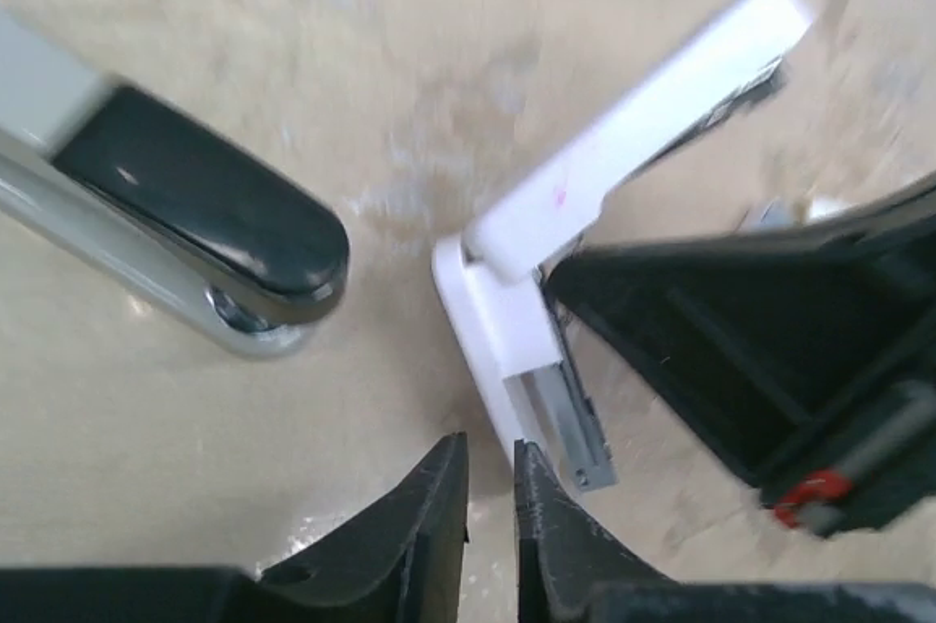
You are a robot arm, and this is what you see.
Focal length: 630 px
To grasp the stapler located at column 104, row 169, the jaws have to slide left.
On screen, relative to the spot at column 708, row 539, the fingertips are higher.
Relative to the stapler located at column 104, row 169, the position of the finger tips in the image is lower.
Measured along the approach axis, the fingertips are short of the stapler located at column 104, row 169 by 1.4 in.
